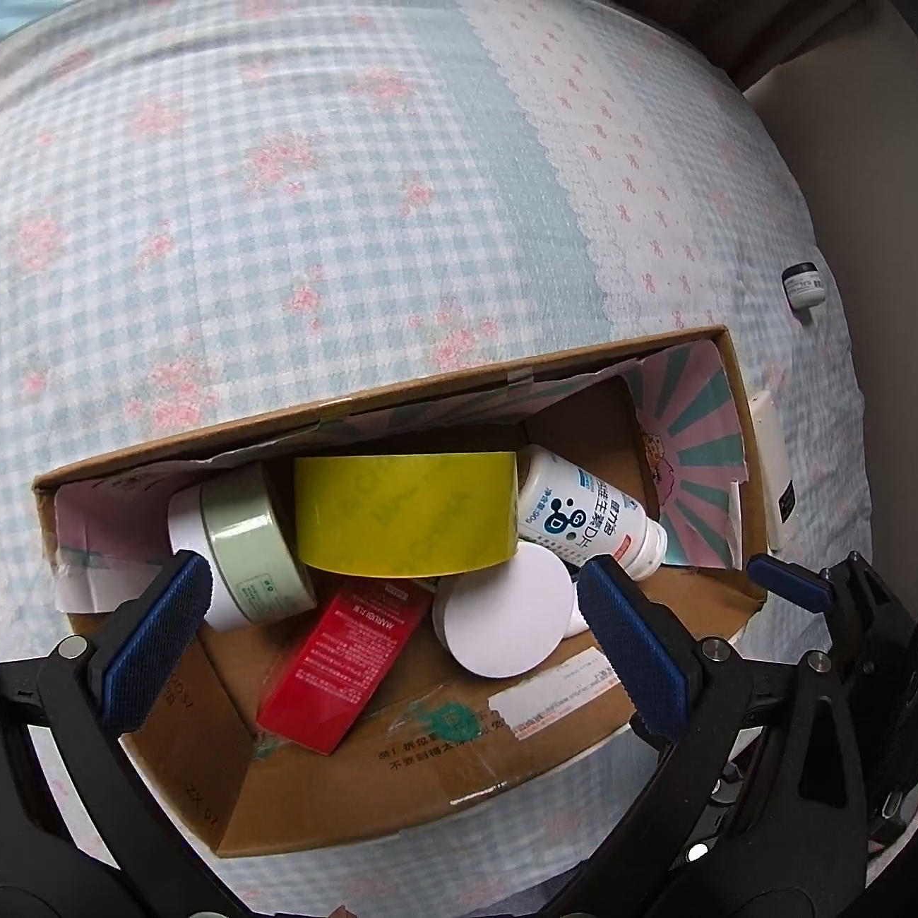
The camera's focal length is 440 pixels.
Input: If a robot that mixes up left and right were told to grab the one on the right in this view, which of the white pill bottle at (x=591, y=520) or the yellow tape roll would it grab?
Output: the yellow tape roll
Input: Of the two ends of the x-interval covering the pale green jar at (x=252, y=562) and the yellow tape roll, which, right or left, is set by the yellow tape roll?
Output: right
